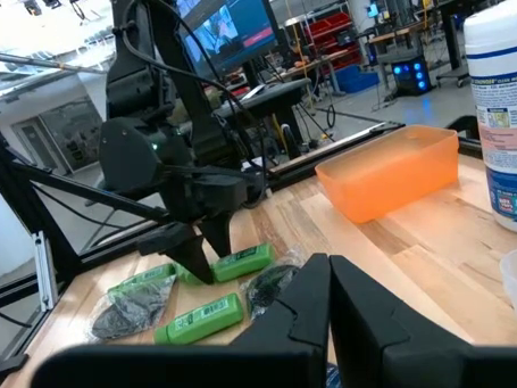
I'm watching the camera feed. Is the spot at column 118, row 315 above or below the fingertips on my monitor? below
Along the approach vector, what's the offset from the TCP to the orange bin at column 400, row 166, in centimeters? ~36.4cm
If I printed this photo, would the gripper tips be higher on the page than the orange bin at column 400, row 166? no
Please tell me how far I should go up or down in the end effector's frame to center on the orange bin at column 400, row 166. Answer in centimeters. 6.2cm down
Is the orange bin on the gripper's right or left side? right
